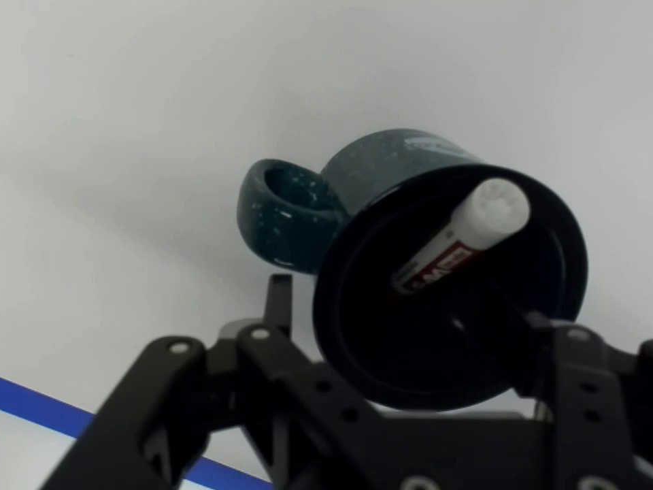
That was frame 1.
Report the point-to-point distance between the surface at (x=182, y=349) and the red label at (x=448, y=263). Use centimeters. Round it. 11 cm
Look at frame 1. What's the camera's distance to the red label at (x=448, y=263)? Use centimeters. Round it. 19 cm
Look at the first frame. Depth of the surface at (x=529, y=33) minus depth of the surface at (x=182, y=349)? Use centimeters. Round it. 13 cm
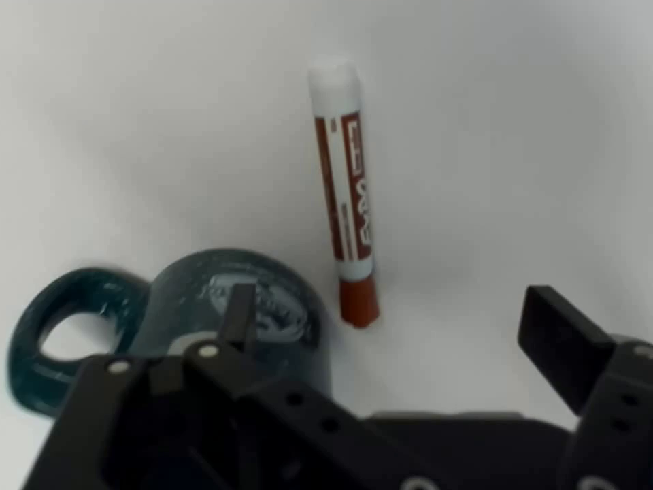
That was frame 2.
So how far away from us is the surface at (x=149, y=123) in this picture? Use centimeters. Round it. 21 cm
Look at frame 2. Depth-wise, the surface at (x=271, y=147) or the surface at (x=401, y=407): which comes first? the surface at (x=271, y=147)
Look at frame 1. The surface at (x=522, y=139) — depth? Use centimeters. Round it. 26 cm
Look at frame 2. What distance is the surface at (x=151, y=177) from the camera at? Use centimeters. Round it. 22 cm
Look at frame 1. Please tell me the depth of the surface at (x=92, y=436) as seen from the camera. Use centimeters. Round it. 8 cm
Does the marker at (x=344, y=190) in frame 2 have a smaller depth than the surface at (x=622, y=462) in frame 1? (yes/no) no
